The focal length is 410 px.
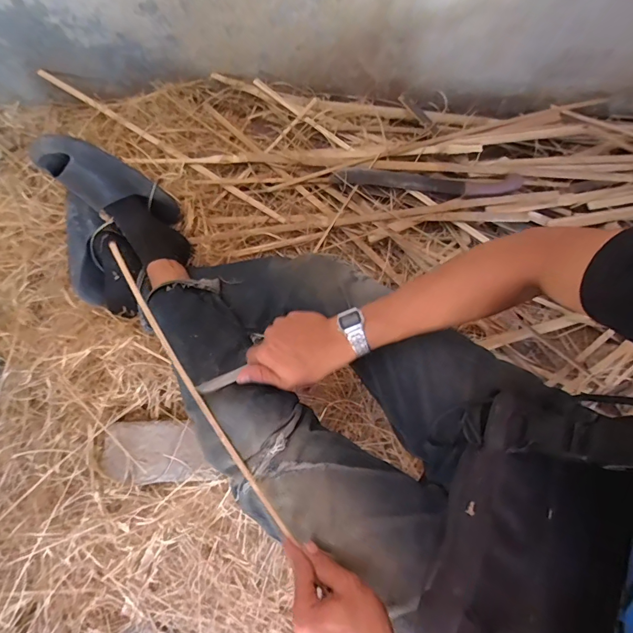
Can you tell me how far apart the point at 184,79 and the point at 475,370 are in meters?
0.96

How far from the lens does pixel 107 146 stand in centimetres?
92.7

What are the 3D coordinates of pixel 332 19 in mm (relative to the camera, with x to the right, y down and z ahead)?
(35, -625, 827)

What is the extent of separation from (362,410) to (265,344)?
0.36m

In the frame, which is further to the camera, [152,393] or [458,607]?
[152,393]

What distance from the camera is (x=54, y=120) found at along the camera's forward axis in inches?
42.05

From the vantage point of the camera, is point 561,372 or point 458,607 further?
point 561,372

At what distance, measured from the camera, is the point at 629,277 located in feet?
1.10

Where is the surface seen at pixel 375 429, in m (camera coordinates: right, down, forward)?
(0.116, 0.217, 0.798)

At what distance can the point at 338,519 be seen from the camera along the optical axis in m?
0.47

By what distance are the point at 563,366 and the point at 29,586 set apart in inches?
42.27

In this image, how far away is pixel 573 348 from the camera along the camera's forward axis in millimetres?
844

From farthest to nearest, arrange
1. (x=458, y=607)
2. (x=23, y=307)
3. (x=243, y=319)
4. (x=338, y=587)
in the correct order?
1. (x=23, y=307)
2. (x=243, y=319)
3. (x=338, y=587)
4. (x=458, y=607)

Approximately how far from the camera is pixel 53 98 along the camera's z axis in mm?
1088

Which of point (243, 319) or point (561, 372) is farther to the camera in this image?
point (561, 372)

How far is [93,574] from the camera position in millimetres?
729

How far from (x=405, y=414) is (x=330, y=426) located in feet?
0.83

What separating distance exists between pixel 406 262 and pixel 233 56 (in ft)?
2.09

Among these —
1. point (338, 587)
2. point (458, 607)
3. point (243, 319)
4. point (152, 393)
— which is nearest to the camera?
point (458, 607)

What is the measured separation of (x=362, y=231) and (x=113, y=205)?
496 millimetres

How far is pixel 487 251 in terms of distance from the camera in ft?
1.42

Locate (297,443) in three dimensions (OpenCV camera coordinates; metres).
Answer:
(-0.021, 0.149, 0.493)

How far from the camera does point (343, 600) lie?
39.4 centimetres
